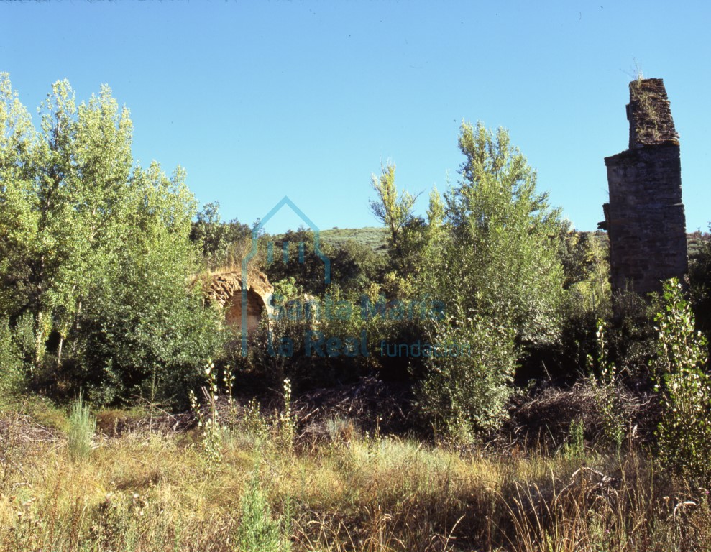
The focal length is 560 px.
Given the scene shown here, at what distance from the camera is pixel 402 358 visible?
10.3m

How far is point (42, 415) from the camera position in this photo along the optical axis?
9.28 m

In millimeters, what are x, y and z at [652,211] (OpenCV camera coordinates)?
(5724, -1240, 10766)

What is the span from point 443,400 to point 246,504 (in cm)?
508

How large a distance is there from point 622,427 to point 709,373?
7.01ft

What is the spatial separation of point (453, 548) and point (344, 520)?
0.81 meters

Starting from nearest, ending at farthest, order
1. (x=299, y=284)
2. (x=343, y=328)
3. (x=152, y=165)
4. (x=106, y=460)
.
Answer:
1. (x=106, y=460)
2. (x=343, y=328)
3. (x=152, y=165)
4. (x=299, y=284)

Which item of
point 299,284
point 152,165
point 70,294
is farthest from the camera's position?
point 299,284

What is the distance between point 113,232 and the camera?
15.0 m

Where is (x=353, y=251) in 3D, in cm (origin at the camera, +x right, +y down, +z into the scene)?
(-12, -136, 3056)

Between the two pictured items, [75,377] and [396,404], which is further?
[75,377]

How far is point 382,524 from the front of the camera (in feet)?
12.4

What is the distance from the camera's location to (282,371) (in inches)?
404

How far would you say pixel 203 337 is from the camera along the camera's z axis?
11.0m

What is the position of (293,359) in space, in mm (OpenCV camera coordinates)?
(-1190, 1612, 10750)

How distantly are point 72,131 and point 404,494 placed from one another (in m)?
14.5

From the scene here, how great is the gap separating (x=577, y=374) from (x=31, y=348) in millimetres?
12311

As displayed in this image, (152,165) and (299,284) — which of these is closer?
(152,165)

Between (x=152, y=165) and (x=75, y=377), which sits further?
(x=152, y=165)

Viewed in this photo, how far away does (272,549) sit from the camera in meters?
2.83

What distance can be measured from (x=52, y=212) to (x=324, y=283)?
44.5ft

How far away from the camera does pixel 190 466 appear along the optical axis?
18.4 ft

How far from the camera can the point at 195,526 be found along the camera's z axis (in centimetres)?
373
